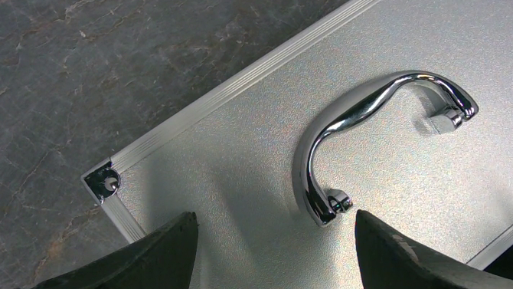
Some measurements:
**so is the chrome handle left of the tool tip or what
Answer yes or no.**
no

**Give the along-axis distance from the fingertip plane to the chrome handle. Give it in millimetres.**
9

